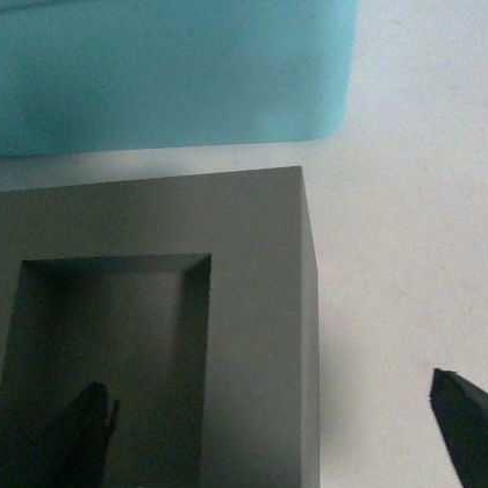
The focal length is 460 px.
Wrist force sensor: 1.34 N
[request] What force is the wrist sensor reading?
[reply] 1.34 N
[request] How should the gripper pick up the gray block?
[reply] Put one finger inside the recess and the other outside, then close gently on the wall between them.
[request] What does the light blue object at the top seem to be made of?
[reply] Plastic, by the look of it.
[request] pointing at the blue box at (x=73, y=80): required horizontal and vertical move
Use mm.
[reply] 58 left / 50 up
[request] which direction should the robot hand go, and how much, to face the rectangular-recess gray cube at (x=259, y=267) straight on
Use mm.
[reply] 2 right / 23 up
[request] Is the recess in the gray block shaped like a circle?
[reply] No, it's rectangular.
